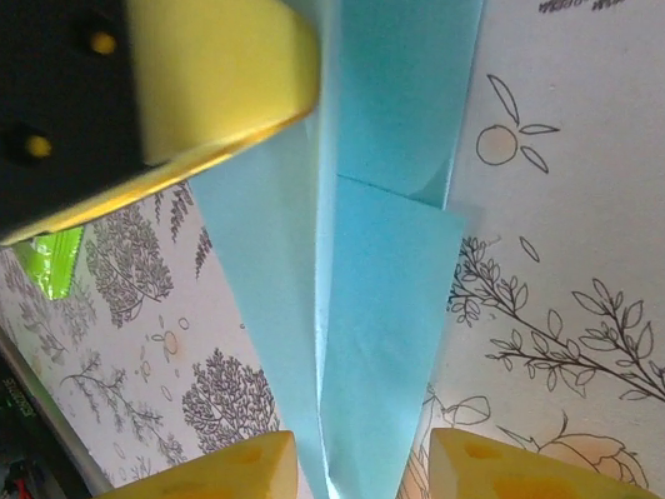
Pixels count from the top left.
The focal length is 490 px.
farther-by pixel <415, 465> vs pixel <593, 388>: 0.029 m
which farther pixel <319, 459> or pixel <478, 123>: pixel <319, 459>
pixel <520, 255> distance from lens: 0.094 m
